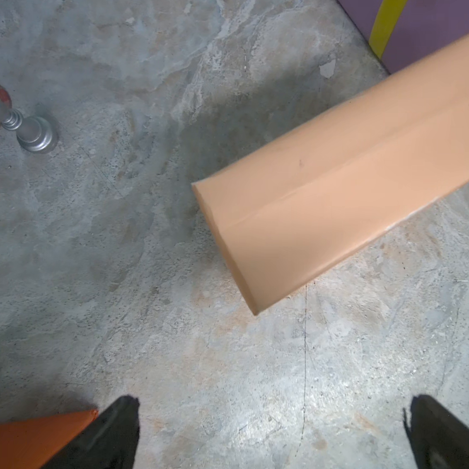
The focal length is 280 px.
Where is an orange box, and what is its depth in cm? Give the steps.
Pixel: (316, 194)
Opposite edges: (338, 105), (400, 221)
Span in the image = sqrt((400 - 338)**2 + (221 - 105)**2) = 132 px
Physical span ~ 5.8 cm
Distance = focal length * physical span / span in the image = 280 * 5.8 / 132 = 12.3 cm
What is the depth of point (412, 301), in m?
0.25
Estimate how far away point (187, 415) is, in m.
0.23
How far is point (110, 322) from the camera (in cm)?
23.3
